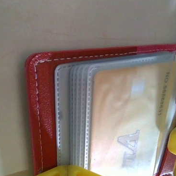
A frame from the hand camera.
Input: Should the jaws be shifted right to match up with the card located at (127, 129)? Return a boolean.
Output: True
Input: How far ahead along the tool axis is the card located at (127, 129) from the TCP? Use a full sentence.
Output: Along where the gripper points, the separation between its tips and the card located at (127, 129) is 1.2 cm.
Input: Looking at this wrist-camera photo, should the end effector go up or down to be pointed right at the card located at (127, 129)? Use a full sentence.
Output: Seen from the hand camera, aiming at the card located at (127, 129) calls for a shift up.
